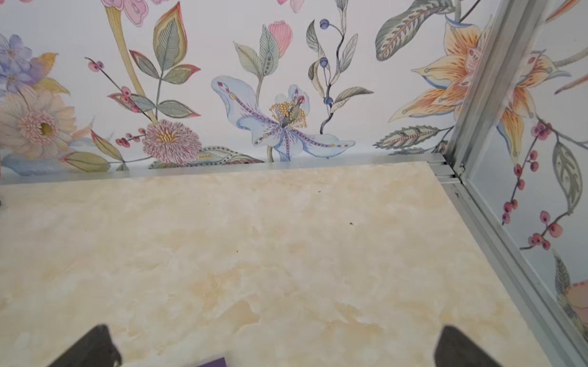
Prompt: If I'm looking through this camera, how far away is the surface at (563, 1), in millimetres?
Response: 373mm

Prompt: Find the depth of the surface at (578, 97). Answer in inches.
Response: 14.8in

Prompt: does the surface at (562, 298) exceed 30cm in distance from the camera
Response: yep

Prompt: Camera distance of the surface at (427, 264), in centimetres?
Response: 38.9cm

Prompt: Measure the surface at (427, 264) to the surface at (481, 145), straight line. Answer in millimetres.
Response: 243mm

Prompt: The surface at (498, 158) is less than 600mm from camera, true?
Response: yep

